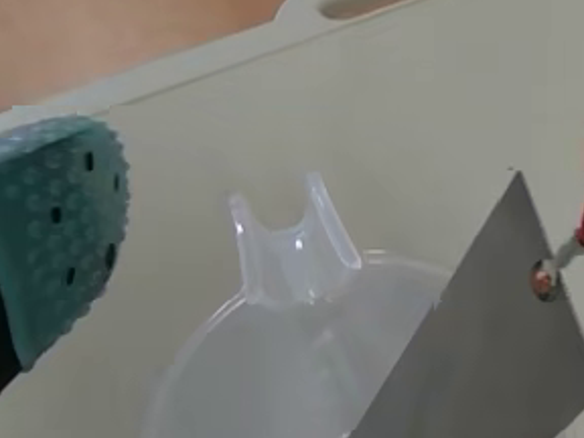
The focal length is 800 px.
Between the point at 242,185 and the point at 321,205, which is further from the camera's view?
the point at 242,185

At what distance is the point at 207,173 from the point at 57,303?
207 mm

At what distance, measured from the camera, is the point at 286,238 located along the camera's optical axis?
0.741 feet

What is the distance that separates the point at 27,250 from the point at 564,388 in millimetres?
77

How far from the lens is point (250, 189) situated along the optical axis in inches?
12.61

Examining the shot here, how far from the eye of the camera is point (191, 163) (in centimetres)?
32.8

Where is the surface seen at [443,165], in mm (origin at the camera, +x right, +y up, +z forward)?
(60, 21, 314)

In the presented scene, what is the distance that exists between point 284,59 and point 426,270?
176 mm

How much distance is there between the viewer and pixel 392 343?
0.697ft

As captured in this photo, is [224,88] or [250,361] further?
[224,88]

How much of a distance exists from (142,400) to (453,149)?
0.15m

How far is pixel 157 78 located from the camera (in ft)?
1.15

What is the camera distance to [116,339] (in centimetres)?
29.7

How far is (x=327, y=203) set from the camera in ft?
0.74

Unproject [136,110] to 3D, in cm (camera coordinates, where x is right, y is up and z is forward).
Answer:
(-6.3, 4.5, 34.3)

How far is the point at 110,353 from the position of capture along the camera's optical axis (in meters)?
0.29

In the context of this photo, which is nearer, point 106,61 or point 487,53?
point 487,53

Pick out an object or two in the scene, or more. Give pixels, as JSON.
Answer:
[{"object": "metal plate", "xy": [465, 422]}]
